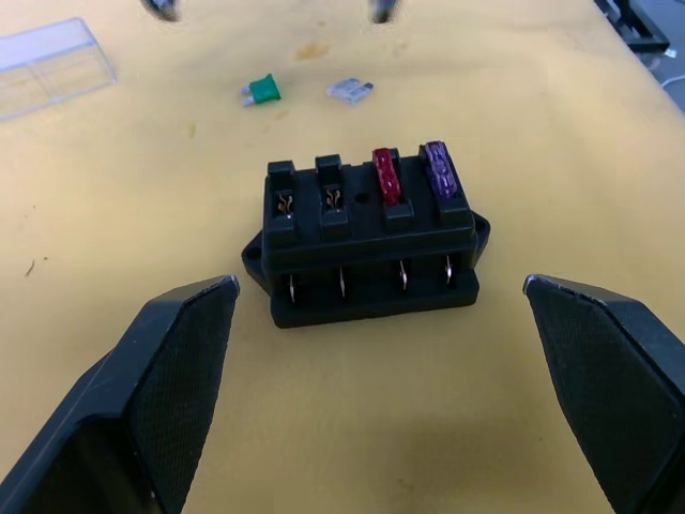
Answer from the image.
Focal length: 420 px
Question: Scanning the picture right to left like Arabic text, which would you reach first, the tiny purple fuse at column 439, row 170 or the green fuse at column 262, row 90?
Answer: the tiny purple fuse

Question: Mirror the photo across its vertical centre line. From the green fuse at column 262, row 90, which way is the red fuse at column 389, row 179 now, right or left?
Answer: left

Question: If two balls were rolled at equal speed straight from the camera, one to the red fuse at column 389, row 179 and one to the green fuse at column 262, row 90, which object would be hit later, the green fuse at column 262, row 90 or the red fuse at column 389, row 179?
Answer: the green fuse

